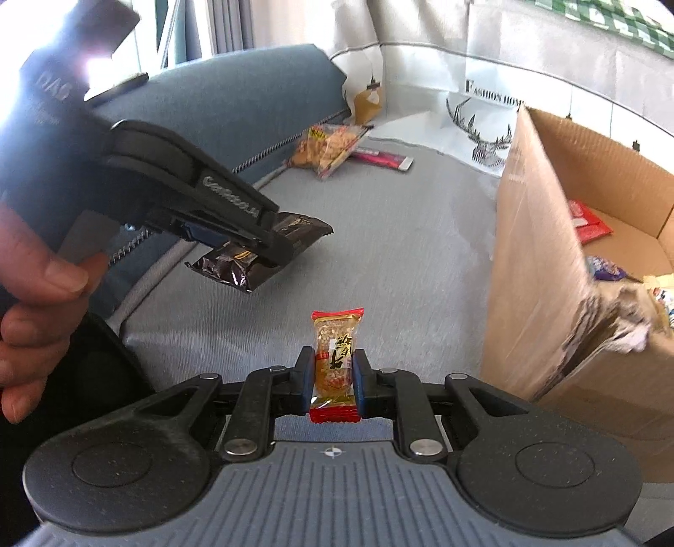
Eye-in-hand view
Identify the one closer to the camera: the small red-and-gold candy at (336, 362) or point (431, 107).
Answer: small red-and-gold candy at (336, 362)
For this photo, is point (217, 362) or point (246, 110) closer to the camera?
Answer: point (217, 362)
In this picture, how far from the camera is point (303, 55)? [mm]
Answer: 409
